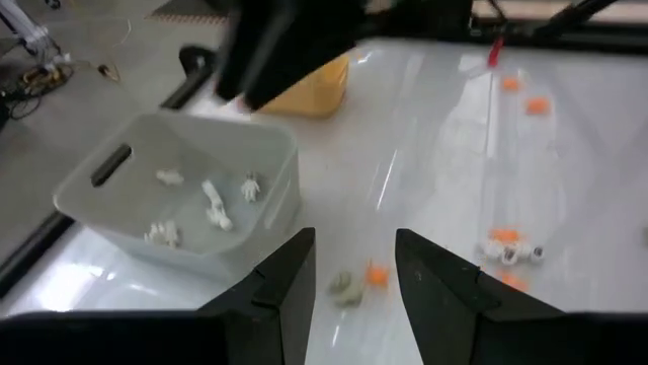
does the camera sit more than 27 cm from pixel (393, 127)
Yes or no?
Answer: Yes.
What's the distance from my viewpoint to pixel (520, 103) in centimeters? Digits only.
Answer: 42.5
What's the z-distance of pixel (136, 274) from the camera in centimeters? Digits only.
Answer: 32.1
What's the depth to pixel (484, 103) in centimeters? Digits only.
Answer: 43.3
